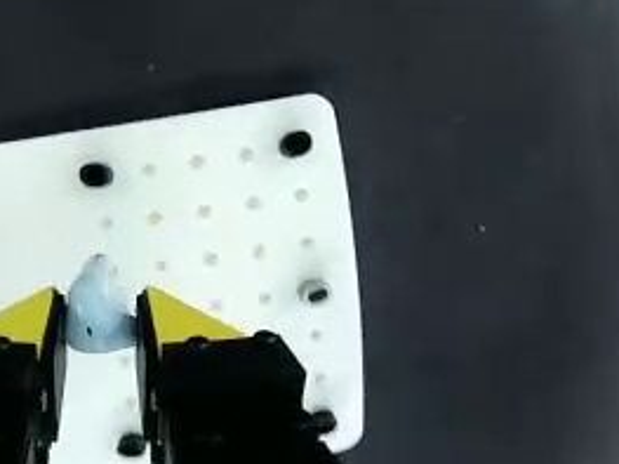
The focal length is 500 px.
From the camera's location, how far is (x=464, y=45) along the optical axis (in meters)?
0.217

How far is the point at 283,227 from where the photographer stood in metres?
0.199

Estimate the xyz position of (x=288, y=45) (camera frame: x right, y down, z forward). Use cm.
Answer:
(-0.7, -7.7, 20.0)

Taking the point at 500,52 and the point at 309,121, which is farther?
the point at 500,52

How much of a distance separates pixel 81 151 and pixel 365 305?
13.6 cm

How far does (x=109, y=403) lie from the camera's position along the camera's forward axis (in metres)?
0.194

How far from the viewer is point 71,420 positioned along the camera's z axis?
0.191 metres

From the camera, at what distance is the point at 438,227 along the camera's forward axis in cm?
21.9

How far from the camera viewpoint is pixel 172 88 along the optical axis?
193 millimetres

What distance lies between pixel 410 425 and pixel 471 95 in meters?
0.151

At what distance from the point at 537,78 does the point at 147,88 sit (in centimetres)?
19.0

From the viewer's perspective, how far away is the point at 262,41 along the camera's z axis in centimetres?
19.8

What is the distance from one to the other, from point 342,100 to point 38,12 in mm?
140

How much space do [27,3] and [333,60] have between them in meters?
0.140

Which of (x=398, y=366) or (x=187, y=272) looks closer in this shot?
(x=187, y=272)

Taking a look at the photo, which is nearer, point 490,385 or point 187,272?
point 187,272

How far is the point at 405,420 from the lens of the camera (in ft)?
0.741

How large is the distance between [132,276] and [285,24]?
0.123m

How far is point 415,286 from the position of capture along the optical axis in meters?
0.219

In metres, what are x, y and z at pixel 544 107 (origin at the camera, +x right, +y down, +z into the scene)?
(0.124, -0.051, 0.228)

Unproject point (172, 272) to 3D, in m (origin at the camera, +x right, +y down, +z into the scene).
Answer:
(-0.053, 0.016, 0.193)
